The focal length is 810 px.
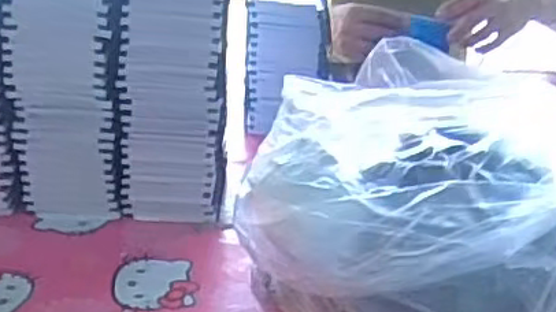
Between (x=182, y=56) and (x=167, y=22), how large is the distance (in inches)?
1.31

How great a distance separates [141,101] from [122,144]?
0.048m

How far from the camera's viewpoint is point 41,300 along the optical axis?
691mm

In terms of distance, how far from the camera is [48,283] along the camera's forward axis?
71.1 cm

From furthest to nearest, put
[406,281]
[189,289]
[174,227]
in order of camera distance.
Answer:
[174,227]
[189,289]
[406,281]

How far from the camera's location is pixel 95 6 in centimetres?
72.3

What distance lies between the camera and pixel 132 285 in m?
0.710

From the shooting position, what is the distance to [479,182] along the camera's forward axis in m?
0.555

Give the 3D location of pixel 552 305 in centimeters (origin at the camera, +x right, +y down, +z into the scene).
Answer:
(18.9, 10.3, 54.8)

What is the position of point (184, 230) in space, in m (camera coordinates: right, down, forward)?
(-0.092, 0.074, 0.800)

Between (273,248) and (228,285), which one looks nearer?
(273,248)

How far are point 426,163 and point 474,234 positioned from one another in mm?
67

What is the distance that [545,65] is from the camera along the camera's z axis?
6.179 feet

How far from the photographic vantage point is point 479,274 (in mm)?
536

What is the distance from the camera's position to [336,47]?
1183mm

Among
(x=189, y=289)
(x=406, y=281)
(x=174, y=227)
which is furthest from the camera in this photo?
(x=174, y=227)

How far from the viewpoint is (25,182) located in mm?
798

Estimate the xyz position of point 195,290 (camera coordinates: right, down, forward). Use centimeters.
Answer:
(-7.3, 11.8, 71.0)

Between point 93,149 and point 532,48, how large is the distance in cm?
137.6

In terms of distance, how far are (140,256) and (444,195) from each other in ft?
1.046

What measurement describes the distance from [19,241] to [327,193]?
35.4cm

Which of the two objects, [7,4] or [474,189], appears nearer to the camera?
[474,189]
